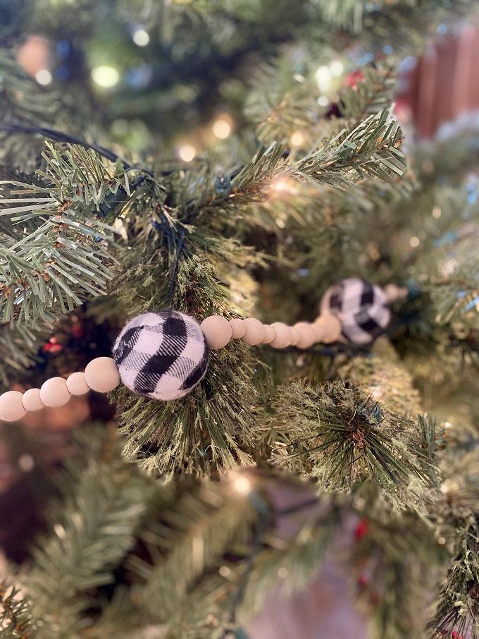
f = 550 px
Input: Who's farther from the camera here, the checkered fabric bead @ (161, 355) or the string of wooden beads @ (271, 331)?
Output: As for the checkered fabric bead @ (161, 355) and the string of wooden beads @ (271, 331), the farther away is the string of wooden beads.
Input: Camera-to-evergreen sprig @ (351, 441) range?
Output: The photo places the evergreen sprig @ (351, 441) at a depth of 28.8 centimetres.
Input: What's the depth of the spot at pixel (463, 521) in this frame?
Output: The camera is separated from the spot at pixel (463, 521) by 34.3 centimetres.
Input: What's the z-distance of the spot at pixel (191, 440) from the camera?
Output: The depth of the spot at pixel (191, 440) is 28.8 centimetres.
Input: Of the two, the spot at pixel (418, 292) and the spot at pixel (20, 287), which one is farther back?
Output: Between the spot at pixel (418, 292) and the spot at pixel (20, 287), the more distant from the lens is the spot at pixel (418, 292).
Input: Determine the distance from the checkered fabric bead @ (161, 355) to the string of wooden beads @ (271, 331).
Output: distance from the checkered fabric bead @ (161, 355) to the string of wooden beads @ (271, 331) is roughly 7.5 centimetres
